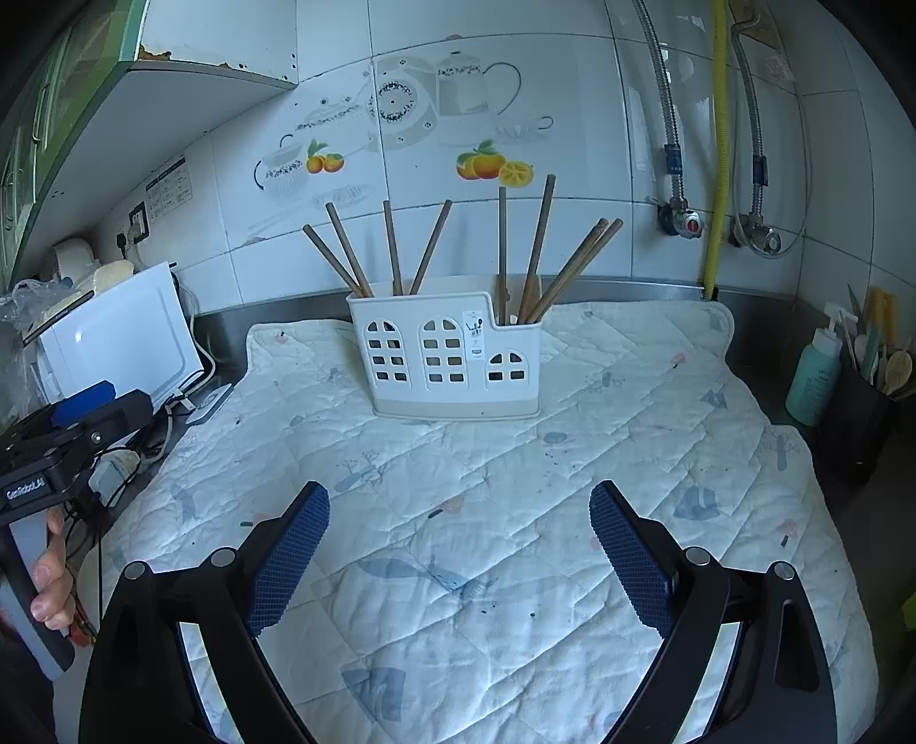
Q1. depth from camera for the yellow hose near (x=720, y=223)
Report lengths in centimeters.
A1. 33.8 centimeters

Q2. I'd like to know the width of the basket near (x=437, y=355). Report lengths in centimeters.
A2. 18.7 centimeters

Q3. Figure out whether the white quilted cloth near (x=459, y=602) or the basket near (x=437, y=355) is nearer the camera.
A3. The white quilted cloth

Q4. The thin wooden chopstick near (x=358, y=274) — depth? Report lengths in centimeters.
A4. 32.3 centimeters

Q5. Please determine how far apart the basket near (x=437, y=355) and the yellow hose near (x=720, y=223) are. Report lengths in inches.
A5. 16.6 inches

